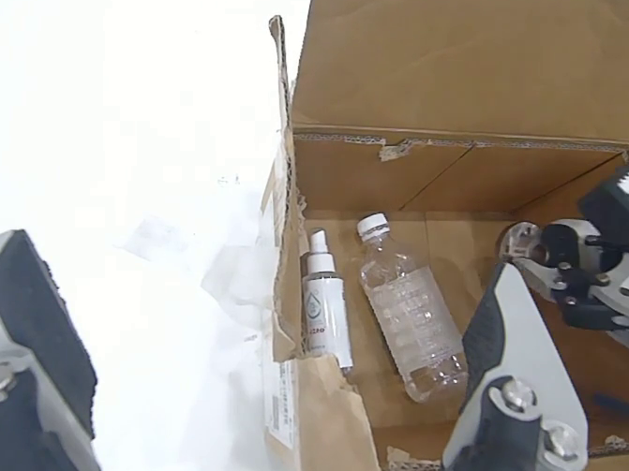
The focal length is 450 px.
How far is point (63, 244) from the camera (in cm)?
43.9
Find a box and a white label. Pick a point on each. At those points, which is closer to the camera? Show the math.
Box: at (461, 105), depth ≈ 31.9 cm
White label: at (416, 321), depth ≈ 41.4 cm
Compare the depths: 31.9 < 41.4
Answer: box
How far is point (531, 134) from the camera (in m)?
0.35
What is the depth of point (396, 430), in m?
0.41
